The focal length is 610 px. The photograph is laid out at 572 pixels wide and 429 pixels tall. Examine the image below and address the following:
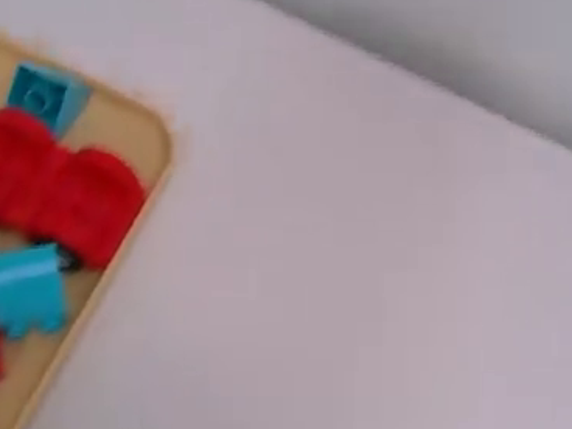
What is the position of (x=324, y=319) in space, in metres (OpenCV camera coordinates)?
(0.021, 0.057, 0.328)

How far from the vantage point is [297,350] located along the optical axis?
0.316m

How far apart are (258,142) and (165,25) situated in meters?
0.103

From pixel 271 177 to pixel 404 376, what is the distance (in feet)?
0.449

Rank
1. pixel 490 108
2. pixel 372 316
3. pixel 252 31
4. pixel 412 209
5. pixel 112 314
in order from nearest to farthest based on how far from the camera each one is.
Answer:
pixel 112 314 < pixel 372 316 < pixel 412 209 < pixel 252 31 < pixel 490 108

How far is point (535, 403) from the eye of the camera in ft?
1.100

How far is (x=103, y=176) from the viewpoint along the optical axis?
1.011 ft

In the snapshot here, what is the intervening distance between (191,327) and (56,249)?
77 millimetres

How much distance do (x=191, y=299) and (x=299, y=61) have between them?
186 mm

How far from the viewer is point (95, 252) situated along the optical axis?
0.965 feet

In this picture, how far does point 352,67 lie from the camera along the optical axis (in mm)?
422

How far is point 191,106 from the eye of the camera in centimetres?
37.3

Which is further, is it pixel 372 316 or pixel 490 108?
pixel 490 108

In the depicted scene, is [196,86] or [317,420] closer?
[317,420]

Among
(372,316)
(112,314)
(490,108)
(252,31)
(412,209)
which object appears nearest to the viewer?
(112,314)

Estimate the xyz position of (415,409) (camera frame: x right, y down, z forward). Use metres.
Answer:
(0.069, 0.103, 0.316)

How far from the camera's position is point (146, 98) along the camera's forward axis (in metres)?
0.368

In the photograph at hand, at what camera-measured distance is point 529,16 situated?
1.329ft

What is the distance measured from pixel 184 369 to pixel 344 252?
0.114 metres

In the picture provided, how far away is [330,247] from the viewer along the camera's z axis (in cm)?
35.0

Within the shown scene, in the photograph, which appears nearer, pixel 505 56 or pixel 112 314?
pixel 112 314

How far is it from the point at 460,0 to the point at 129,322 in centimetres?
29.9

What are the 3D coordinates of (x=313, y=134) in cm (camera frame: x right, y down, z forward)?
(1.7, -5.0, 38.6)
